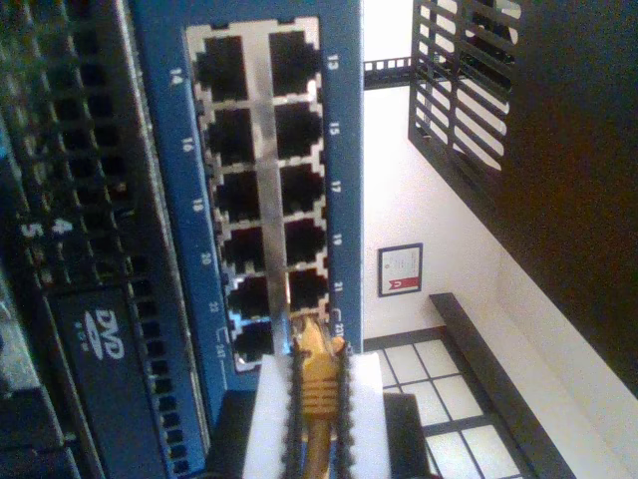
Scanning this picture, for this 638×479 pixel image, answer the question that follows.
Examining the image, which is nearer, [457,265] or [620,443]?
[620,443]

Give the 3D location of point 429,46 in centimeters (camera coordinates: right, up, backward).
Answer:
(9.0, 16.7, -53.6)

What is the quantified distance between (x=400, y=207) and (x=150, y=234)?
9.484 feet

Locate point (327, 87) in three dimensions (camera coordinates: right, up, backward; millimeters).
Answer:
(0, 32, -129)

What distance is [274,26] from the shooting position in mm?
121

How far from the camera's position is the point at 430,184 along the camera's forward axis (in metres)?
2.962

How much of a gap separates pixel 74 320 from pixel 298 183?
5.7 cm

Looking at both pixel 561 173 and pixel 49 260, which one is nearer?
pixel 49 260

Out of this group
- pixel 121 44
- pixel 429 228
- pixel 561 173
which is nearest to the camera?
pixel 121 44

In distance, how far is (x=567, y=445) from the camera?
2622mm

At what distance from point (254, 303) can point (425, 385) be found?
294.9cm

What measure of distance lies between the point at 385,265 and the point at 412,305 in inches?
11.59

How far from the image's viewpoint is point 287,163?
0.446 ft

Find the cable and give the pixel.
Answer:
(317, 383)

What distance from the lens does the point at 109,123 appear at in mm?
112

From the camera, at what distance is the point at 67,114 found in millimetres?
110

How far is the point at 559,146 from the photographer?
0.338m

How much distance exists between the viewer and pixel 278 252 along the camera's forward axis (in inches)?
5.80
